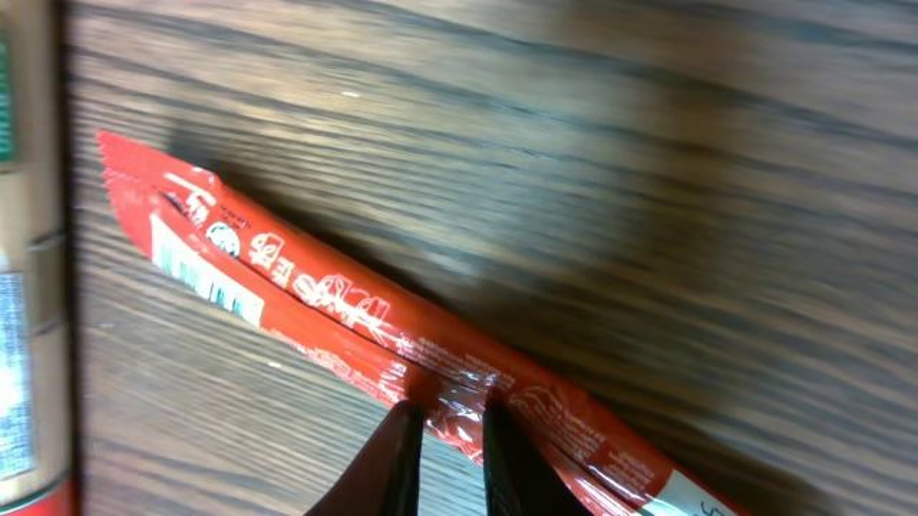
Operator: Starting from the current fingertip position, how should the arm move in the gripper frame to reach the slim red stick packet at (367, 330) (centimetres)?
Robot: Shift 1.8 cm to the left, 1.7 cm up and 0.9 cm forward.
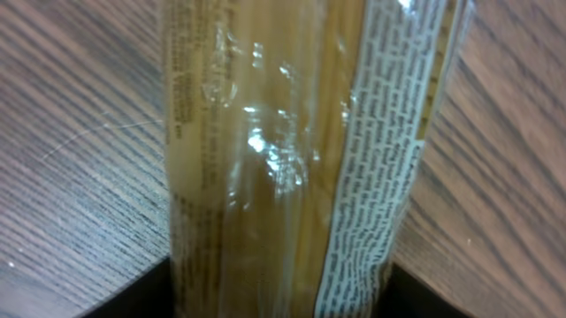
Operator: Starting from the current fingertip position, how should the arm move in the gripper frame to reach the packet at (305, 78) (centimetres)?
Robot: Shift 0.7 cm to the right, 5.7 cm up and 1.5 cm forward.
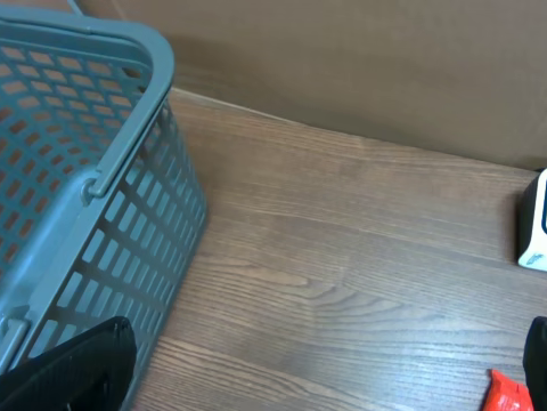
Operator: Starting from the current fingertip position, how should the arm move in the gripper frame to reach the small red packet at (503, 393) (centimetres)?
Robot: Shift 21.3 cm to the right, 31.9 cm down and 22.4 cm forward.
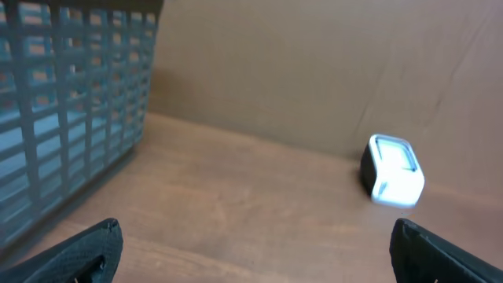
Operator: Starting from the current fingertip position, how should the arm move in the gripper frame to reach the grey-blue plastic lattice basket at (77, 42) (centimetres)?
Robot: Shift 16.4 cm to the left, 5.2 cm up and 18.2 cm forward.
